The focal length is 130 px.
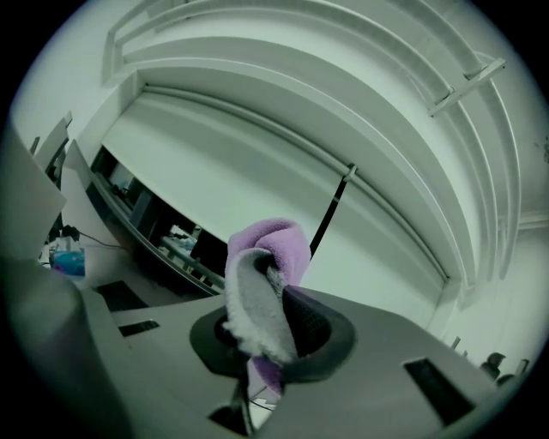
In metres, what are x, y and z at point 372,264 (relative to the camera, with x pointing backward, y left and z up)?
(-0.612, -0.536, -0.247)

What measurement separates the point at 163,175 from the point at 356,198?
1.02 meters

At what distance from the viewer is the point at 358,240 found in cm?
61.4

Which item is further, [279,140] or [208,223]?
[279,140]

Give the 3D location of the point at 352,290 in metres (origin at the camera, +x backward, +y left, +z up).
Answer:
(-0.575, -0.392, -0.364)

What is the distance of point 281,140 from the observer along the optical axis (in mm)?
623

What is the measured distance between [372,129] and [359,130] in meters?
0.10

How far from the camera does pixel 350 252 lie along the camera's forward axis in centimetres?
60.0

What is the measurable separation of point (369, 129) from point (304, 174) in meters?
0.38

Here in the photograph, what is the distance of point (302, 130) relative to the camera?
23.12 inches

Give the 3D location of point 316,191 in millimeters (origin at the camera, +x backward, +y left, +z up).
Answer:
(-617, -198, 142)

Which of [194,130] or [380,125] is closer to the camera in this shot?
[380,125]

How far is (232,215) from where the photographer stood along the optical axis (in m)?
0.54

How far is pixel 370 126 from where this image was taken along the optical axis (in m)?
0.45

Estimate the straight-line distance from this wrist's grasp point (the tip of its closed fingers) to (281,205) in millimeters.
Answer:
492

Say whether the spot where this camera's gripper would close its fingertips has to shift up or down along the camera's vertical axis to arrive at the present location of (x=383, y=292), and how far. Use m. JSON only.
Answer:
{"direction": "down", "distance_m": 0.392}

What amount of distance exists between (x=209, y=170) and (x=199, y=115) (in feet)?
1.34

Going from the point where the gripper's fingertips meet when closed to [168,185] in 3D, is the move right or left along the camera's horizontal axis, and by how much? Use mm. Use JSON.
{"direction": "left", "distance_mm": 517}

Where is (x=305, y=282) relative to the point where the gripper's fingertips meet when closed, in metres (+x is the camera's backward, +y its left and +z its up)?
(-0.440, -0.137, -0.227)

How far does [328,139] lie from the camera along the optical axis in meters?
0.55

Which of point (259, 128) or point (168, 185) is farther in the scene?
point (259, 128)

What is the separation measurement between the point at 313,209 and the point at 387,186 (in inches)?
18.01

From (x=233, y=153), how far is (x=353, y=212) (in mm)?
684

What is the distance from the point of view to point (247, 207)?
1.832ft

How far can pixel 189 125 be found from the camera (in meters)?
0.56
